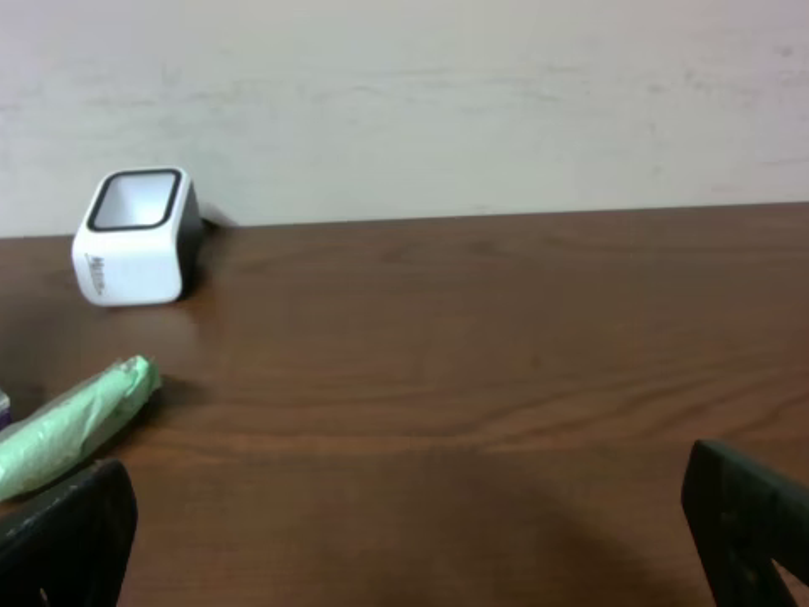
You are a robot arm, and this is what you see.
How much does the wrist need to advance for the fingertips to be even with the mint-green packet? -> Around 6.1 inches forward.
Sideways adjustment for the mint-green packet? -> It comes to 7.6 inches to the left.
